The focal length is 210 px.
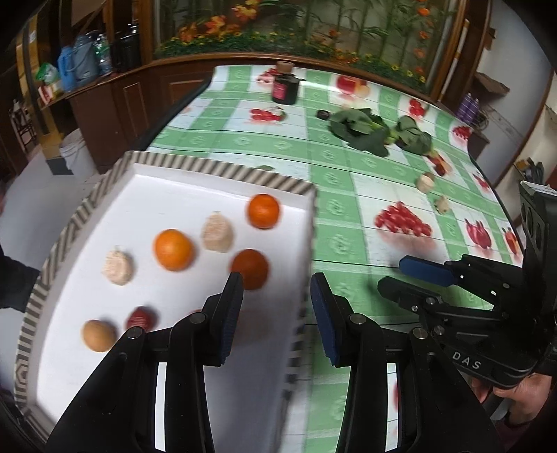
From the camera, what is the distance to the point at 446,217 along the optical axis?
257 millimetres

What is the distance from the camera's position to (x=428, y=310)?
10.3 cm

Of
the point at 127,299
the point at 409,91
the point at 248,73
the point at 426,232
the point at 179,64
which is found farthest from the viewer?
the point at 409,91

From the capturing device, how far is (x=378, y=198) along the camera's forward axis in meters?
0.255

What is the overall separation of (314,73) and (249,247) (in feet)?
1.548

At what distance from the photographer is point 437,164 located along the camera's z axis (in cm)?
32.9

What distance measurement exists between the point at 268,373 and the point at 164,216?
17.3 cm

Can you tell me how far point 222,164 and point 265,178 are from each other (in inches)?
1.79

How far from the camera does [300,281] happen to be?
172mm

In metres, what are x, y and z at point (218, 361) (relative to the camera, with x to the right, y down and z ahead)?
(-0.021, 0.048, 0.065)

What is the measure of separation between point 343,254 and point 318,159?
148mm

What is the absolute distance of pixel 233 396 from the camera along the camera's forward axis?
11.7 cm

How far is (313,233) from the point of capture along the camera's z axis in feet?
0.569

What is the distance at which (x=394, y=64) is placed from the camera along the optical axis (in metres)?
0.880

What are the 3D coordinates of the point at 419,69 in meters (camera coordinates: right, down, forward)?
(0.905, -1.001, 0.842)

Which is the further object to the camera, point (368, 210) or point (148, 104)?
point (148, 104)

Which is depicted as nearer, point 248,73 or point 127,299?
point 127,299
